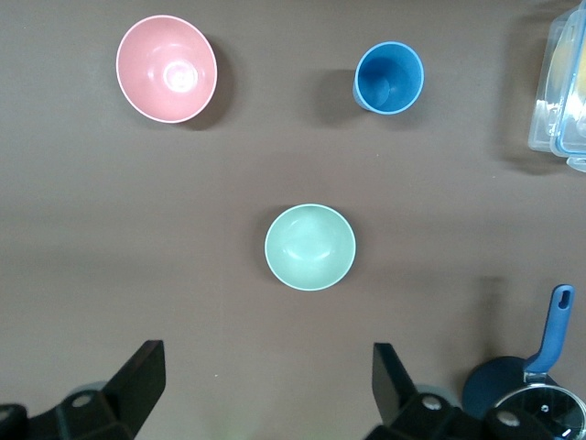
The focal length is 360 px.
With the gripper camera fixed, should the pink bowl located at (166, 60) be shifted right or left to centre it horizontally?
right
Reply with right or left: which side of the green bowl located at (309, 243) is the pink bowl located at (166, 60) on in the image?
left
can you tell me if the green bowl located at (309, 243) is down or up from the pink bowl located at (166, 60) in the picture?
down
